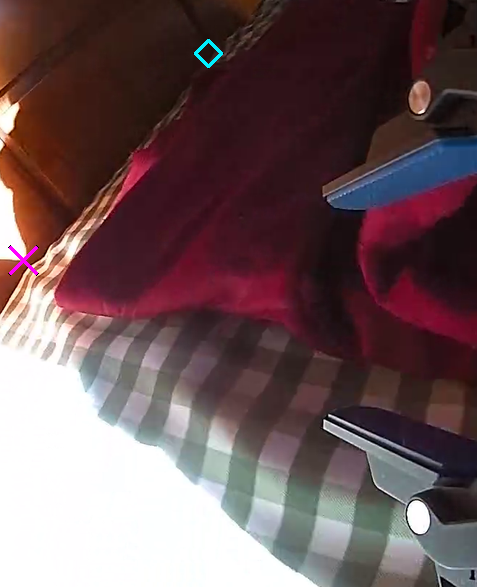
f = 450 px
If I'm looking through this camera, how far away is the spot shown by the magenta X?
Somewhere near 50.6 centimeters.

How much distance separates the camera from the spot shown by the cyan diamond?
Estimated at 68.9 centimeters.

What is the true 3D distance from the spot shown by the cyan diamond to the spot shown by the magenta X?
approx 46.5 centimeters

